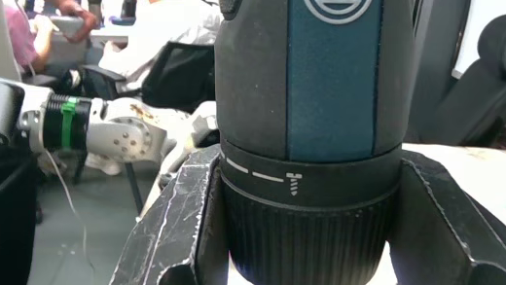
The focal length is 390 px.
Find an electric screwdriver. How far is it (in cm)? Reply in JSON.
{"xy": [314, 46], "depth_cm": 6.4}
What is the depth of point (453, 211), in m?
0.066
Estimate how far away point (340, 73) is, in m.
0.065
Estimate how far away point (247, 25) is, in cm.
6.7
